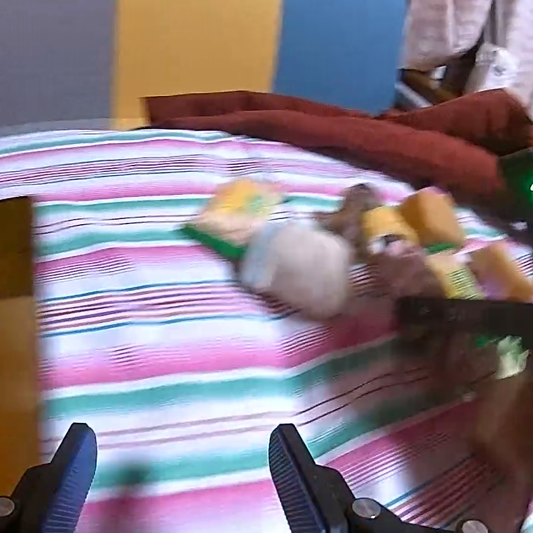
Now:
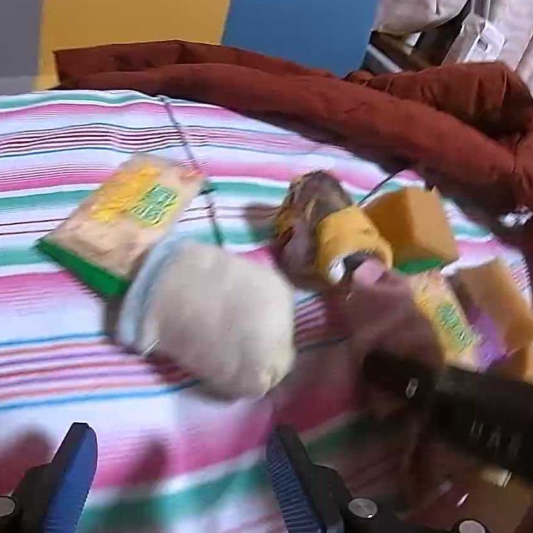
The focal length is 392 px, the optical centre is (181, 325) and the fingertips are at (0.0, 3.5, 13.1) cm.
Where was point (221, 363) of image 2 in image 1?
[312, 291]
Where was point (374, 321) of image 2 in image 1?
[403, 276]
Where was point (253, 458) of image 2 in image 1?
[331, 355]
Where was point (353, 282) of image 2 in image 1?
[388, 252]
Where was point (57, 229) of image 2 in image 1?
[190, 219]
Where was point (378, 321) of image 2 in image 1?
[406, 276]
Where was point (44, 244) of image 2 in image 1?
[185, 228]
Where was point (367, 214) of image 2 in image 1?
[397, 211]
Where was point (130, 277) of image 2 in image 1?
[245, 247]
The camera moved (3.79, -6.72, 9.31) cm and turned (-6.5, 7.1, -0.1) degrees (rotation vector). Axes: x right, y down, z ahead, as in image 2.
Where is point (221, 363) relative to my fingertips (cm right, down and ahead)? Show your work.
Match in image 1: (312, 291)
Lens distortion: small
Corrected for the turn = (312, 291) rotated by (6.5, -7.1, 0.1) degrees = (262, 248)
Disparity in y = 248 - 363 = -115 px
Pixels from centre = 248 - 325 = -77 px
Depth = (focal length · move down - pixels from centre · move ahead) / disparity = (392 · (-6.72) - (-77) · 9.31) / (-115) = (-2634.24 - (-716.87)) / (-115) = -1917.37 / (-115) = 16.7 cm
Right of the camera = (x - centre x) · depth / focal length = (221 - 181) · 16.7 / 392 = 1.7 cm
Down from the camera = (y - centre y) · depth / focal length = (363 - 325) · 16.7 / 392 = 1.6 cm
From the fingertips = (right, down, depth) - fingertips = (1.7, 1.6, 16.7) - (0.0, 3.5, 13.1) = (1.7, -1.9, 3.6) cm
If I closed now, would that point be between the fingertips? no
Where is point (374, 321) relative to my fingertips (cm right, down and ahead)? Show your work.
Match in image 1: (403, 276)
Lens distortion: too large to triangulate
Depth by eye ≈ 18.3 cm
Right of the camera ≈ 9.9 cm
Down from the camera ≈ -0.2 cm
From the fingertips = (right, down, depth) - fingertips = (9.9, -0.2, 18.3) - (0.0, 3.5, 13.1) = (9.9, -3.7, 5.2) cm
If I closed now, would that point be between the fingertips? no
